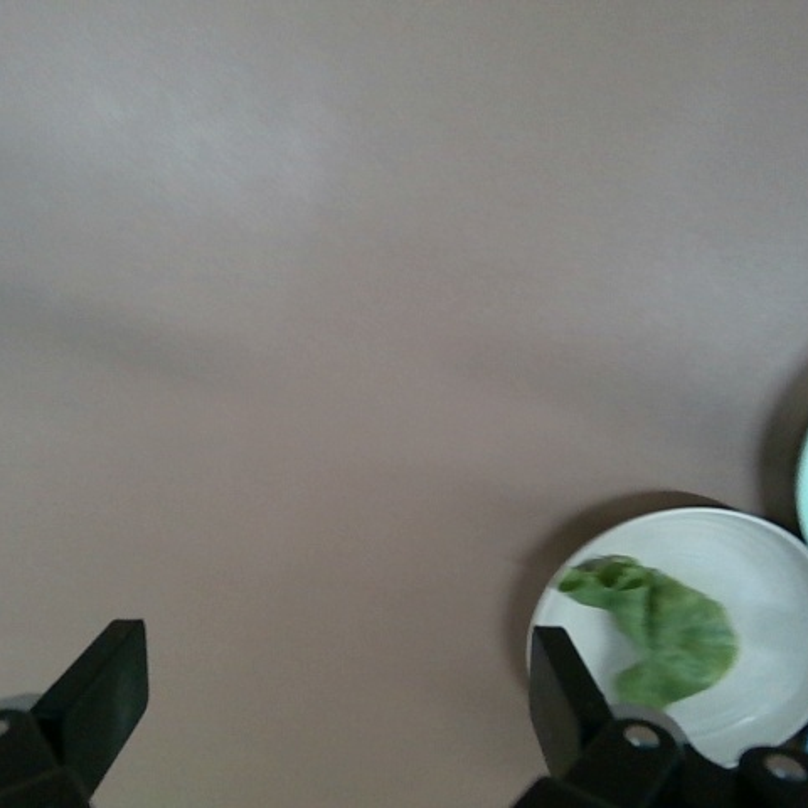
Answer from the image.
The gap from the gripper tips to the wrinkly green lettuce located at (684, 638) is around fourteen inches.
